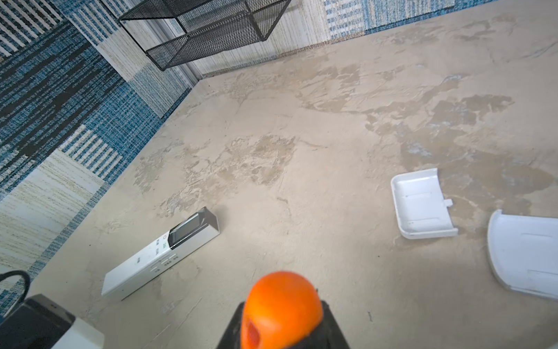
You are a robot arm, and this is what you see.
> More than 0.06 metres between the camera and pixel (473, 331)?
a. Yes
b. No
a.
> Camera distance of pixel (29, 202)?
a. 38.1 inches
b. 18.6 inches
b.
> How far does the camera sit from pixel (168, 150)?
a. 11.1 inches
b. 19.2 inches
b.
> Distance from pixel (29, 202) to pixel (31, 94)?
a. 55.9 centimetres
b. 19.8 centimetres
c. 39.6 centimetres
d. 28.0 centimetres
b.
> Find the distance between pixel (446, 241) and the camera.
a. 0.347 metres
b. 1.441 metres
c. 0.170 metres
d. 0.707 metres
c.
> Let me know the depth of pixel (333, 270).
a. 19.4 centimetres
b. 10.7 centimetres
a.
